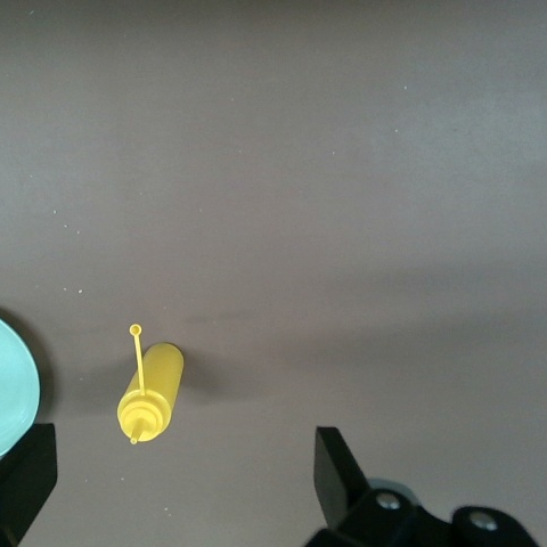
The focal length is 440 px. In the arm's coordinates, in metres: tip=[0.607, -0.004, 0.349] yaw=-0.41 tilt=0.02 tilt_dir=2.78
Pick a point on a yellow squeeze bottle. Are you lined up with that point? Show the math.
Yellow squeeze bottle: at (149, 399)
Spot straight below the gripper: (213, 291)
Offset right in the image ≈ -0.052 m
Offset up in the image ≈ -0.073 m
Image right, in the arm's axes = (cos(yaw), sin(yaw)) = (cos(-0.41), sin(-0.41)) = (0.917, -0.399)
Image up, in the arm's axes = (-sin(yaw), cos(yaw)) = (0.399, 0.917)
Move = offset right × image right + offset up × image up = -0.052 × (0.917, -0.399) + (-0.073) × (0.399, 0.917) = (-0.077, -0.046) m
Target = tip + move = (0.607, -0.004) + (-0.077, -0.046) = (0.530, -0.050) m
Distance to move = √((-0.077)² + (-0.046)²) = 0.090 m
Lined up (within 0.02 m)? 0.090 ≥ 0.02, so no
